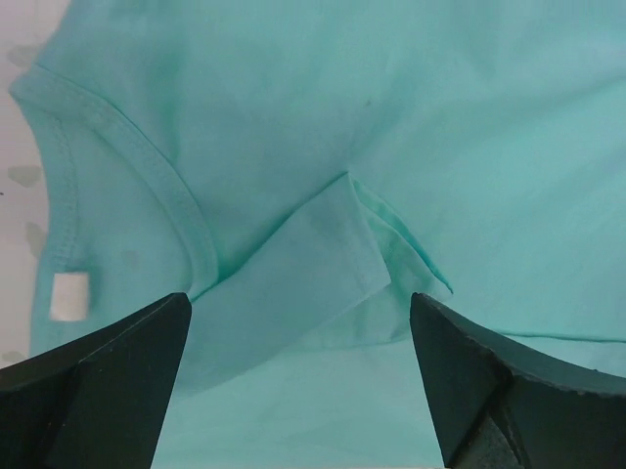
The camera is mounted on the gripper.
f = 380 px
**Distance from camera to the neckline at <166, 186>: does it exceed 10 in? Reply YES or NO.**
NO

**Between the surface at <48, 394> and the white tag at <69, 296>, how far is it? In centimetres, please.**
14.7

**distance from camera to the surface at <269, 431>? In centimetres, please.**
25.1

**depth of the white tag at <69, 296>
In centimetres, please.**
19.4

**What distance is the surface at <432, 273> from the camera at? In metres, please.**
0.244

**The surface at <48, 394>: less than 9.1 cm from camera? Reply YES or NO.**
YES

